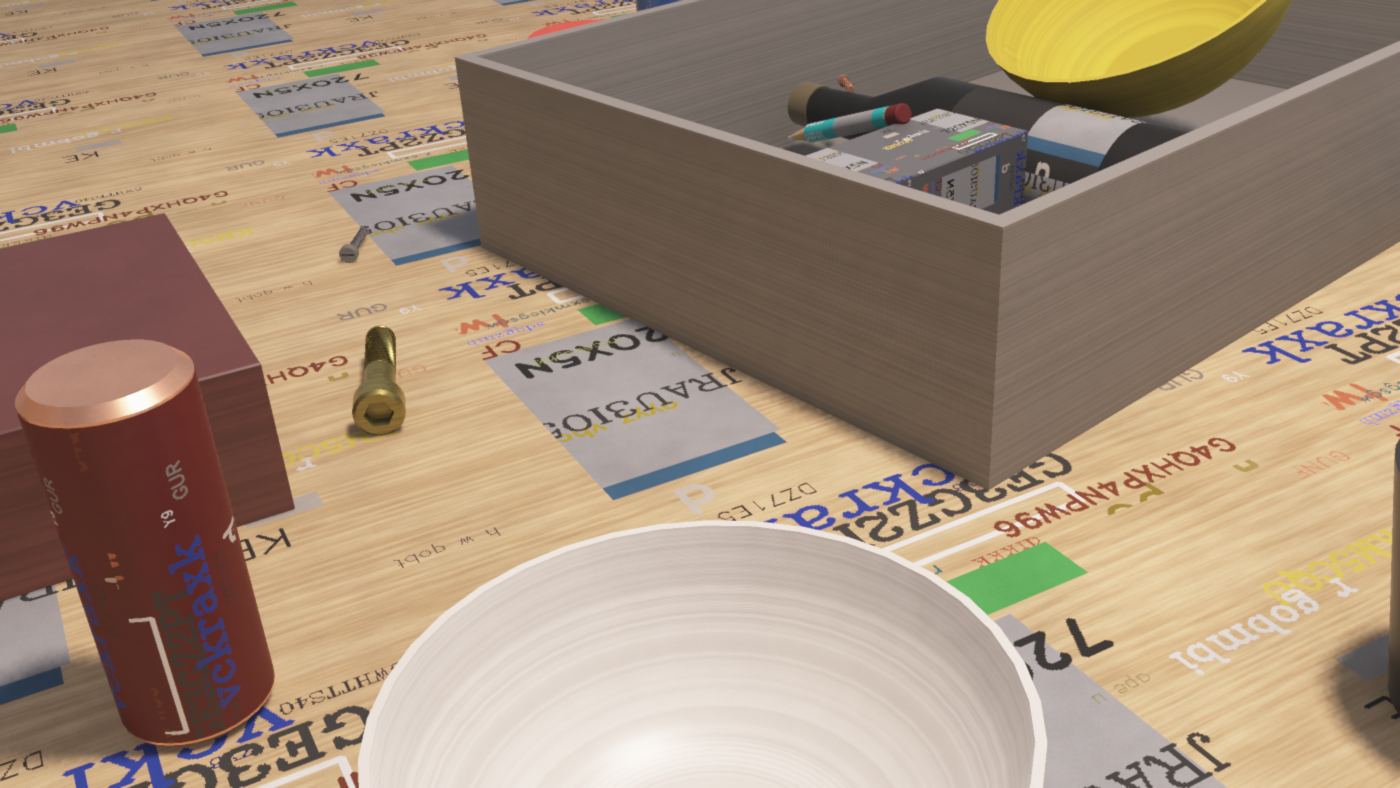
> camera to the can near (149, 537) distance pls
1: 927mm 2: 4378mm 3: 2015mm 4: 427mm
4
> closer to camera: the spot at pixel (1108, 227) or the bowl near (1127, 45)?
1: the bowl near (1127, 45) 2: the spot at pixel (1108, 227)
2
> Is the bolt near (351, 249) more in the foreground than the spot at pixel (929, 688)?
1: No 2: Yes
1
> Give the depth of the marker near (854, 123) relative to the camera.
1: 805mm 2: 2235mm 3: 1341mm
1
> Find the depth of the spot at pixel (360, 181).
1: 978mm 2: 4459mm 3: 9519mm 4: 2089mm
1
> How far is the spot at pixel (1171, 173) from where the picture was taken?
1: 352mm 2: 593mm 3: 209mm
2
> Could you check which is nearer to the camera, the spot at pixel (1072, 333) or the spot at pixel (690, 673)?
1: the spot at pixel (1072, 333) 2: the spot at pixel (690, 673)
2
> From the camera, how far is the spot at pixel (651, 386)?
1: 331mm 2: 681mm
2
